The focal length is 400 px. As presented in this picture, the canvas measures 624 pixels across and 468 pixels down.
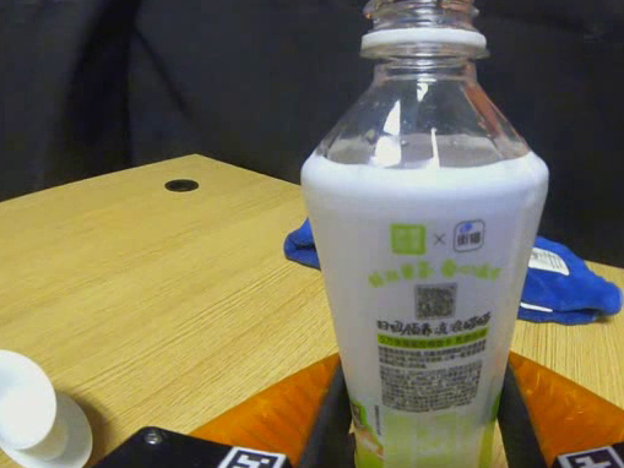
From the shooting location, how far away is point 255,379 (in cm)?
26.8

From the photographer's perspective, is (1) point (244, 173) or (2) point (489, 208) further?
(1) point (244, 173)

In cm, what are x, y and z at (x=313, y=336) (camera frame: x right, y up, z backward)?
(-0.2, -9.4, -31.4)

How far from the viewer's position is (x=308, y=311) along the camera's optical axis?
0.345 metres

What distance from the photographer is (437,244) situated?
2.89 inches

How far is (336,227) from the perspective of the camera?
0.083 meters

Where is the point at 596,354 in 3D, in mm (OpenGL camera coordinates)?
(240, -134, -269)

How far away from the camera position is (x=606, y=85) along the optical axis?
289mm

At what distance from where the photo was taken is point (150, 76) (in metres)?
0.783

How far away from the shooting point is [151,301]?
13.56 inches

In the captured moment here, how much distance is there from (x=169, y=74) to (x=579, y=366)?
86.9cm

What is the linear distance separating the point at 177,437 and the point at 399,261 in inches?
3.03

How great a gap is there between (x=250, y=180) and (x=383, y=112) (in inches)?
23.00

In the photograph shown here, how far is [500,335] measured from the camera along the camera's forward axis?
88 mm

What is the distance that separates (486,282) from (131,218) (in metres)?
0.517

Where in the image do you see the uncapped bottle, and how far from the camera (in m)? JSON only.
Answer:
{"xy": [423, 278], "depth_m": 0.077}

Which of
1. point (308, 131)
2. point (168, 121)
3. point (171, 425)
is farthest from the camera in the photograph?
point (168, 121)

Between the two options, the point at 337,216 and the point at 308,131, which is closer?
the point at 337,216
